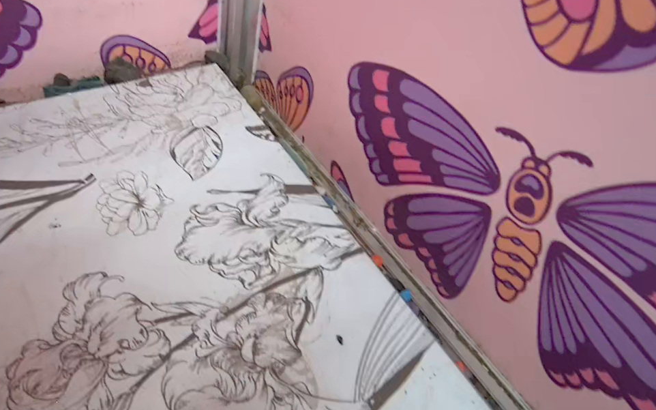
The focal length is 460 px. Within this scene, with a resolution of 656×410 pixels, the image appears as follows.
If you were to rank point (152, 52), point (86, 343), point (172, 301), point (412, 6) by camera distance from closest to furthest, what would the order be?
point (86, 343) → point (172, 301) → point (412, 6) → point (152, 52)

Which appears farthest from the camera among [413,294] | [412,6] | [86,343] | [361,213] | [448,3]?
[361,213]

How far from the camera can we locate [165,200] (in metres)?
0.331

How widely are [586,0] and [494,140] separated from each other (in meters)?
0.079

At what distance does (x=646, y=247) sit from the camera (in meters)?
0.259

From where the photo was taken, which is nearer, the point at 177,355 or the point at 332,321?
the point at 177,355

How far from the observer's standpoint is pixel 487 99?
30.7 centimetres

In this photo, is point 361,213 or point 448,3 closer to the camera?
point 448,3

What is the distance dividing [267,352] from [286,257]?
70mm

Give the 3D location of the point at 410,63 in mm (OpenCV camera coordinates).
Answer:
(51, -90, 348)

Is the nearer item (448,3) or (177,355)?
(177,355)

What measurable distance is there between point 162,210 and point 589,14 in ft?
0.865

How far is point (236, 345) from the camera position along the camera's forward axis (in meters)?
0.265

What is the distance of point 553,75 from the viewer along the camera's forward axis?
0.275m

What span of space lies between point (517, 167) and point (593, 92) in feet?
0.174

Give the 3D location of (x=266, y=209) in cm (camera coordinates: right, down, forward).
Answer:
(-4.9, 0.4, 34.7)

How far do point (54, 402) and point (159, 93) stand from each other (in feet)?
0.946

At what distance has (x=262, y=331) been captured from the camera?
0.904 ft

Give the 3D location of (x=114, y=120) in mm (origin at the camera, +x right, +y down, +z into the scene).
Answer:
(-191, -71, 383)

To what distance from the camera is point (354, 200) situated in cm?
43.5

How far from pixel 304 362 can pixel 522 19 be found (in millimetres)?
209

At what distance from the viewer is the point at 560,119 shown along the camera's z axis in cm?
27.7

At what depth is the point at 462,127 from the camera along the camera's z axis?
0.325 metres
